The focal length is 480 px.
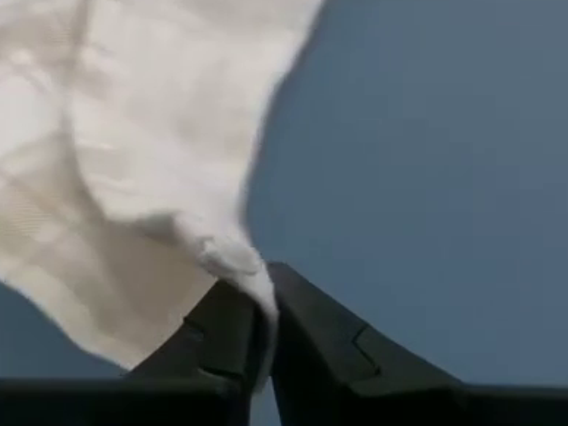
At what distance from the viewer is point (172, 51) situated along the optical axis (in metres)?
0.235

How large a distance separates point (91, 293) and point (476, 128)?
230 millimetres

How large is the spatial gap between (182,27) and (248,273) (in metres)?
0.188

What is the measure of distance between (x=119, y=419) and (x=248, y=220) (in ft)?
0.673

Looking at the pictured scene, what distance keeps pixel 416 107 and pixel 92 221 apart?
0.194 metres

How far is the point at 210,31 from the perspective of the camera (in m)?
0.247

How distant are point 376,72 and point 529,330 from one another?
159 mm

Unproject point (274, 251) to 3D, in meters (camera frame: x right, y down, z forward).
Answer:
(-0.006, 0.019, 0.236)

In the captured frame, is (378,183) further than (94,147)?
Yes

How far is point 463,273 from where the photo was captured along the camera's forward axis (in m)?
0.254

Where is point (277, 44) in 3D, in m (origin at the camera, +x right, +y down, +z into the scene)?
(-0.004, -0.092, 0.258)

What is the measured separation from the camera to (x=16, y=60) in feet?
0.705

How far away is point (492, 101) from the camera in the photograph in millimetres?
298

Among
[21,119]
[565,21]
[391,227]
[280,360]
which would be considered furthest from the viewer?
[565,21]

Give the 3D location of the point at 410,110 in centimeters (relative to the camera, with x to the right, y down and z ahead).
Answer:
(7.2, -5.9, 28.4)

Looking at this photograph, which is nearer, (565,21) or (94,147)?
(94,147)

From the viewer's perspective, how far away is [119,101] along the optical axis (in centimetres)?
21.4

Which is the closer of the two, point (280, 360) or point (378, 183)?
point (280, 360)

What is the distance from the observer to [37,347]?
20.0 cm

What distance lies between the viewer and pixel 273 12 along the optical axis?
0.261 metres

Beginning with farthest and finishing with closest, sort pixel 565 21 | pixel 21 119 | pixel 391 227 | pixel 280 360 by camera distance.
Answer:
pixel 565 21
pixel 391 227
pixel 21 119
pixel 280 360

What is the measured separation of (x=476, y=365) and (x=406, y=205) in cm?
8.3

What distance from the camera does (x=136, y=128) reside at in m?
0.212
